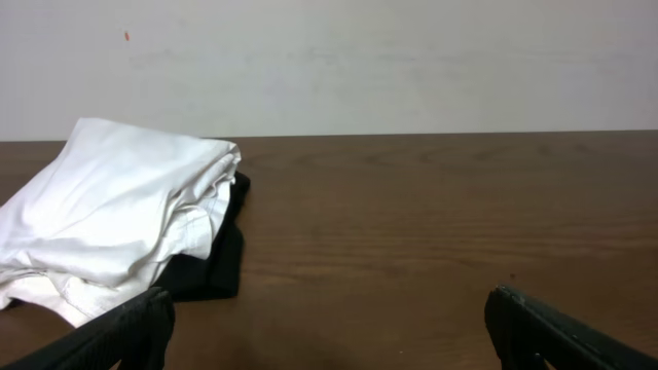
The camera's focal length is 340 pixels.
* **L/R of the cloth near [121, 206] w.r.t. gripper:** left
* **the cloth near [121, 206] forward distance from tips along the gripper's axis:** 7.1 inches
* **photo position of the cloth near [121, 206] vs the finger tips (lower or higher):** higher
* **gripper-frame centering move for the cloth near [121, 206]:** left: 7.2 inches and down: 2.8 inches
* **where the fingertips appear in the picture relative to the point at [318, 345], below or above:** above
